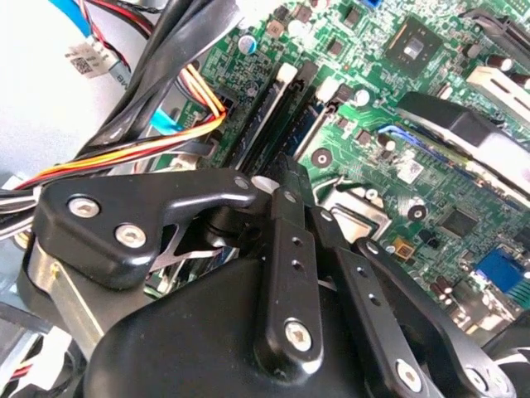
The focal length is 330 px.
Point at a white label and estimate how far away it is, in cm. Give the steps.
Position in the image: (411, 170)
Edges: (403, 180), (417, 161)
Span in pixels = sqrt((417 - 403)^2 + (180 - 161)^2) = 24 px
Actual span: about 1.3 cm
Depth = focal length * actual span / span in pixels = 330 * 1.3 / 24 = 17.9 cm
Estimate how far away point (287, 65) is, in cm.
14.5
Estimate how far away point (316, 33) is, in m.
0.158
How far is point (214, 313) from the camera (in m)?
0.069
